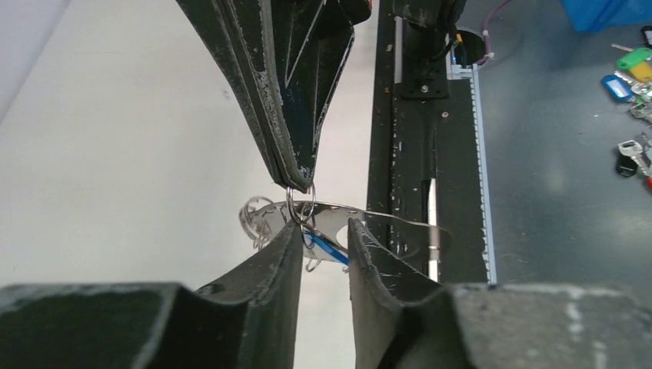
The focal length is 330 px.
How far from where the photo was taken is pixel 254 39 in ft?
0.356

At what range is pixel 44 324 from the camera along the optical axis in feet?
0.103

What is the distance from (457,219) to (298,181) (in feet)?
1.192

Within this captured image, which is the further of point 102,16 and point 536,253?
point 102,16

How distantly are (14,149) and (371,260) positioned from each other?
30.43 inches

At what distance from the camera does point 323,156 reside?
19.94 inches

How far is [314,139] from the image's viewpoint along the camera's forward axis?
0.133 m

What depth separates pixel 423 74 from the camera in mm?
524

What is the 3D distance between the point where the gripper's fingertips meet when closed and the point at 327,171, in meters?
0.348

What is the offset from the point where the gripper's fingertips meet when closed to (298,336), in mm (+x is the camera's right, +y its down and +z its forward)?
(-35, 170, 262)

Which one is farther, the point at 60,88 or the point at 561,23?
the point at 60,88

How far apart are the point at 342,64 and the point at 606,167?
1.525 ft

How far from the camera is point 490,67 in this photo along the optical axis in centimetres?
52.4

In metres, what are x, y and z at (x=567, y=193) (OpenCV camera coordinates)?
(0.314, 0.010, 0.429)

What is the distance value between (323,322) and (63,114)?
613mm

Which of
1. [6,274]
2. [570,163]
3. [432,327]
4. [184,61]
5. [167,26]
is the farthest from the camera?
[167,26]

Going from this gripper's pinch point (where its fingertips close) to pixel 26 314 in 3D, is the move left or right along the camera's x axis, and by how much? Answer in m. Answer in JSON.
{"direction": "left", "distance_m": 0.028}

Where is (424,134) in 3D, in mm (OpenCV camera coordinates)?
(144, -76, 491)

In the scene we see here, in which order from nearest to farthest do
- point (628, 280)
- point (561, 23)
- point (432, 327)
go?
point (432, 327), point (628, 280), point (561, 23)

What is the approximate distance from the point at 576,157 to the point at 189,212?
21.90 inches

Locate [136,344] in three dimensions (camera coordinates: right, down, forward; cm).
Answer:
(-1.8, 1.5, 3.0)

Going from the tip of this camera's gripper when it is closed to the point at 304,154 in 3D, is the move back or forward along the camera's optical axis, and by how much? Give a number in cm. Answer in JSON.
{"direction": "back", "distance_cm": 2.5}

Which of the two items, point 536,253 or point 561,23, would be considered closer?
point 536,253

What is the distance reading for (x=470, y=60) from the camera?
1.745ft

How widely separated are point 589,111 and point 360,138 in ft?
1.081

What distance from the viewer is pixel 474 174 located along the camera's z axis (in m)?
0.456

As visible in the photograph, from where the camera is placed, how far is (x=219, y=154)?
1.747 ft
